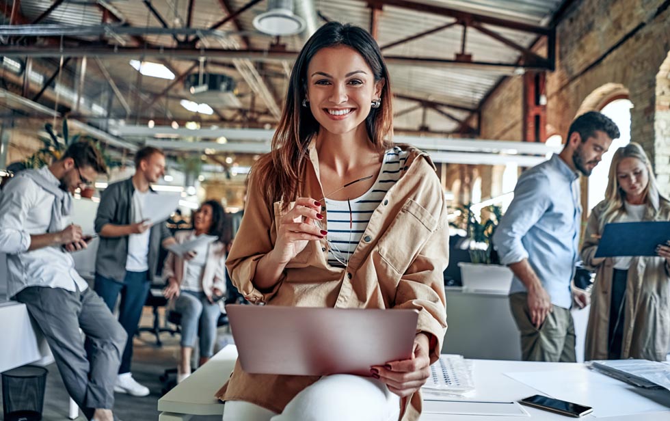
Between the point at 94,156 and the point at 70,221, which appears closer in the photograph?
the point at 94,156

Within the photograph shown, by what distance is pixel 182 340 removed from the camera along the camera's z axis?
13.0 ft

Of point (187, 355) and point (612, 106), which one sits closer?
point (187, 355)

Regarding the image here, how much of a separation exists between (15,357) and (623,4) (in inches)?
251

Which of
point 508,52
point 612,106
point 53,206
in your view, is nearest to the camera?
point 53,206

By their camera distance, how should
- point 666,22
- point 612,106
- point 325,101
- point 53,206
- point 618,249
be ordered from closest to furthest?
point 325,101
point 618,249
point 53,206
point 666,22
point 612,106

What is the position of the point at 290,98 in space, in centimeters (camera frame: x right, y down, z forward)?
(-13, -31, 147)

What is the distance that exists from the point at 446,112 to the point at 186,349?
990cm

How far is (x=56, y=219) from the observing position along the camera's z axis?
9.82ft

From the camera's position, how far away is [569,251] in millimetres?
2559

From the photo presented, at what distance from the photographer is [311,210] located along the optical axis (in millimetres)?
1156

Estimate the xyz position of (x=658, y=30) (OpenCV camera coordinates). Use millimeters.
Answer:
(3027, -1688, 4895)

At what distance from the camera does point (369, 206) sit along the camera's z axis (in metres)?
1.37

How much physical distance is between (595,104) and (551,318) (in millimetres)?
5061

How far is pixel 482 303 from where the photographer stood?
3523 millimetres

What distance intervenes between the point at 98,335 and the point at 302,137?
2.15 m

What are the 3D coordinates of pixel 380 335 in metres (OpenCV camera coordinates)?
(0.09, 0.24, 1.01)

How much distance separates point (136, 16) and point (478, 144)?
18.8 ft

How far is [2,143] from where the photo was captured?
3.96 meters

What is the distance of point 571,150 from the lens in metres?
2.64

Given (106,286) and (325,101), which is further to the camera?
(106,286)

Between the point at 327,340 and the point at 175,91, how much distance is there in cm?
1164

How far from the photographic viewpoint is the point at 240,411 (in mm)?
1160
